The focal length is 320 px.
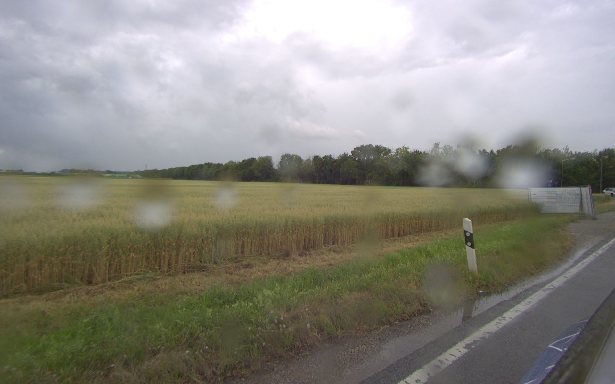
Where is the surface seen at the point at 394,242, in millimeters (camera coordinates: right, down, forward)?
(2859, 1633, 9958)

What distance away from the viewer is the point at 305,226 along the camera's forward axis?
883cm

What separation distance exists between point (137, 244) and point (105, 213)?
7.69 ft

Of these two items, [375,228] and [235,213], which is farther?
[375,228]

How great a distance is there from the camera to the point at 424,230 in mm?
12508

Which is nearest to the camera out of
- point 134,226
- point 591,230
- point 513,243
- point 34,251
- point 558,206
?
point 34,251

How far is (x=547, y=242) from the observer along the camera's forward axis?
26.4 feet

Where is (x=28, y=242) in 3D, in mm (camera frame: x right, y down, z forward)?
(-4381, 832, 5056)

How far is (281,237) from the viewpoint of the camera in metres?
8.30

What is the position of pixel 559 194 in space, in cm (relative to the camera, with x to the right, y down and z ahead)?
(1764, 37, 2195)

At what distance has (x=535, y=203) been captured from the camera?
20.9m

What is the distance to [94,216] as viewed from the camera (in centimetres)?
766

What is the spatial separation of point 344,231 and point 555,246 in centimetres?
525

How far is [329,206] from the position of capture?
37.6ft

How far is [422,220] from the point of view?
41.7ft

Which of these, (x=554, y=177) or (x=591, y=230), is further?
(x=554, y=177)

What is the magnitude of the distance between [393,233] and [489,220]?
7.61m

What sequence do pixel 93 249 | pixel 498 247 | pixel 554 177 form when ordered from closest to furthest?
pixel 93 249
pixel 498 247
pixel 554 177

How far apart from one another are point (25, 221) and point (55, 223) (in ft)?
3.14

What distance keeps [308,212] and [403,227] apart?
3951mm

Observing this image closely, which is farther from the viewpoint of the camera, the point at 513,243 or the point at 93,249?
the point at 513,243

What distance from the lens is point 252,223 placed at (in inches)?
298

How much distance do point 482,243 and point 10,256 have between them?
30.9 feet
